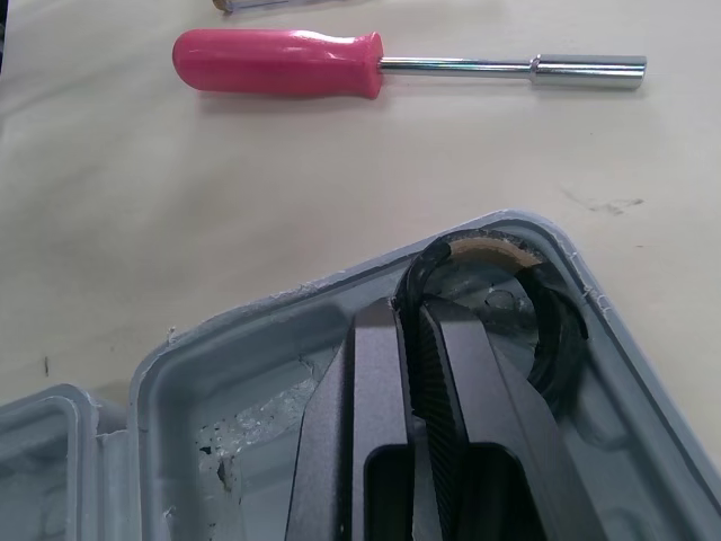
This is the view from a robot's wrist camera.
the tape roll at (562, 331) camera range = 9.4cm
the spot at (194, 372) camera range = 11.9cm
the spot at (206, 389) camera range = 12.4cm
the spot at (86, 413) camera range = 11.4cm
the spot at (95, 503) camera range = 10.4cm
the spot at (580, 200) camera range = 13.4cm
